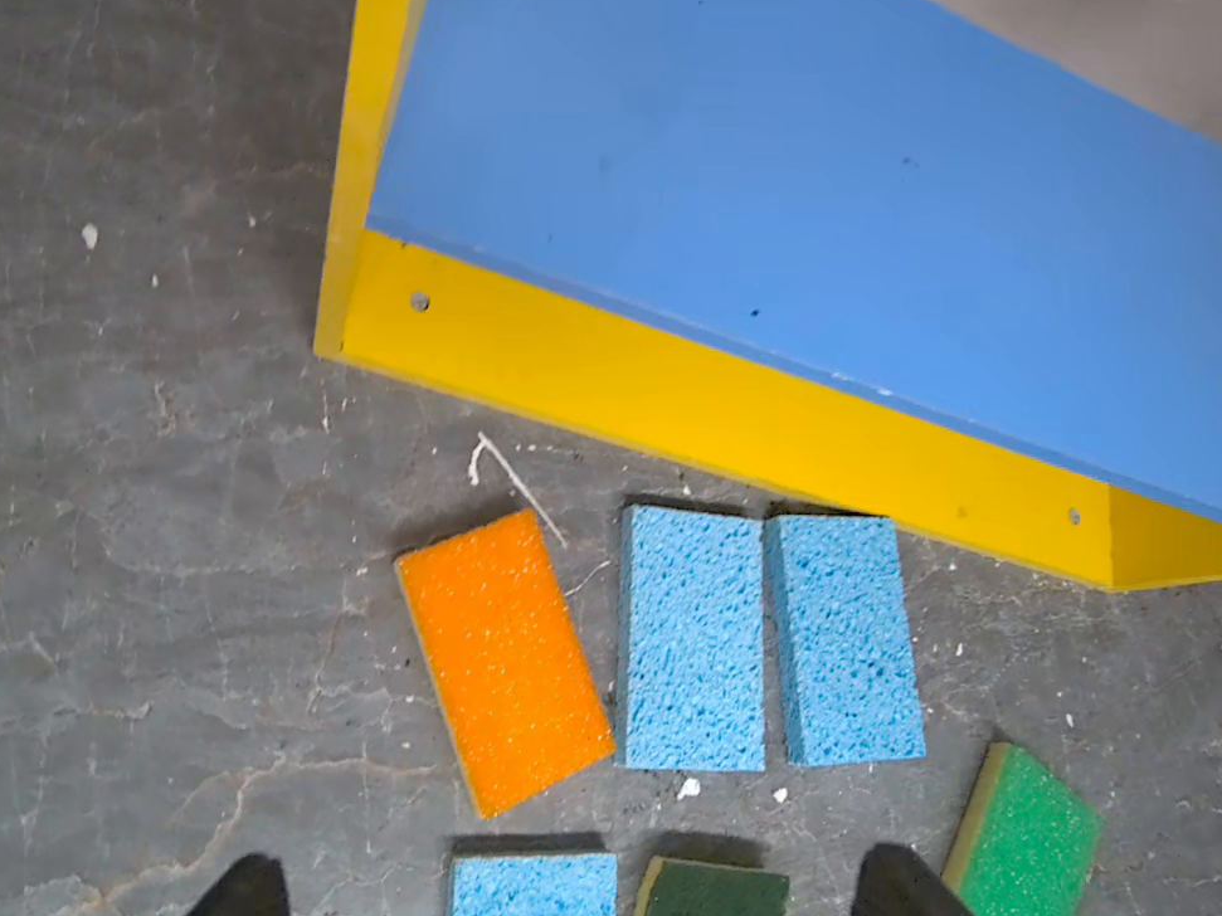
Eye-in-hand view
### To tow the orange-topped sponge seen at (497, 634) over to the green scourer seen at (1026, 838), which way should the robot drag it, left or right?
right

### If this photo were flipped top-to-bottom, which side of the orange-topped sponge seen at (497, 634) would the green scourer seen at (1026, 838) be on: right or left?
right

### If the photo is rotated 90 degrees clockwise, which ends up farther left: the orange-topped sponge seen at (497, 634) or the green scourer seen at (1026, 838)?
the green scourer

